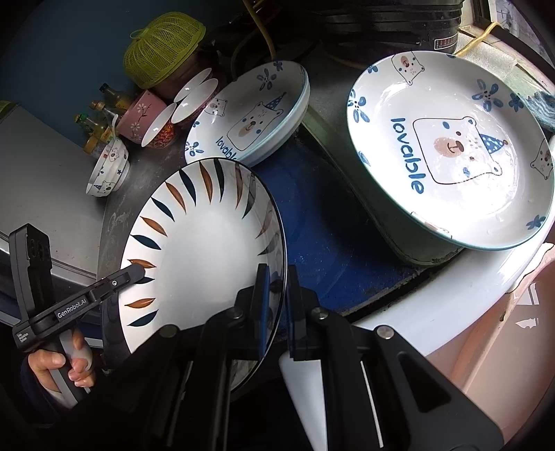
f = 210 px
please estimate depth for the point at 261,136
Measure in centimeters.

I'd estimate 22.8 centimeters.

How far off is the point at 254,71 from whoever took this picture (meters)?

It's about 0.253 meters away.

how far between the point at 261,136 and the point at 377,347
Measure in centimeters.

Just about 22.5 centimeters.

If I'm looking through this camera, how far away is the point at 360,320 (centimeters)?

13.0 centimeters.

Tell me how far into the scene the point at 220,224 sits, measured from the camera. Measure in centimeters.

It's 17.1 centimeters away.

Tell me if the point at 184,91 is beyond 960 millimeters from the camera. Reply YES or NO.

NO

